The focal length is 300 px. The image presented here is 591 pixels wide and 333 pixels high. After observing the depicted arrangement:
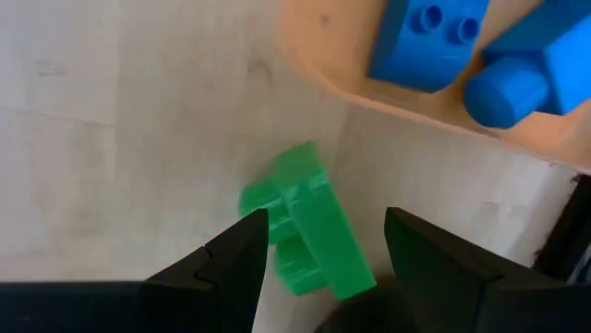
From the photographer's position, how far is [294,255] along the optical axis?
0.127 metres

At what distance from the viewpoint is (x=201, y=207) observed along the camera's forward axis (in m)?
0.137

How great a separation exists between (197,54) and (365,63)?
72 millimetres

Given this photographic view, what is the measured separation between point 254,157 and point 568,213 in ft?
0.673

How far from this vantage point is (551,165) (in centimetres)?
17.9

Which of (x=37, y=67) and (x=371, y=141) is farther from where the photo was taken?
(x=371, y=141)

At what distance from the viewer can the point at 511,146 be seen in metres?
0.164

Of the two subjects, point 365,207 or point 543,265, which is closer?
point 365,207

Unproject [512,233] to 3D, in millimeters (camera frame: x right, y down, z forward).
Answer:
(139, 42, 190)

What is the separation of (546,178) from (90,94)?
244 millimetres

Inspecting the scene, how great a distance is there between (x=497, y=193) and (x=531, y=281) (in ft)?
0.470

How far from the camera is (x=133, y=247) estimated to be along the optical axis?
5.32 inches

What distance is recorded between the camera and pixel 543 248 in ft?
0.650

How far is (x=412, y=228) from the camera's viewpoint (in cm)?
8.4

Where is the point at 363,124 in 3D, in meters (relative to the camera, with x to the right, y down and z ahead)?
(0.032, -0.021, 0.143)

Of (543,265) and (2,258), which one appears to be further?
(543,265)

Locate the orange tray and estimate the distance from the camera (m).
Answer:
(406, 102), 0.144 m

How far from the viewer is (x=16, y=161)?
0.114m

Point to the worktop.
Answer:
(111, 139)
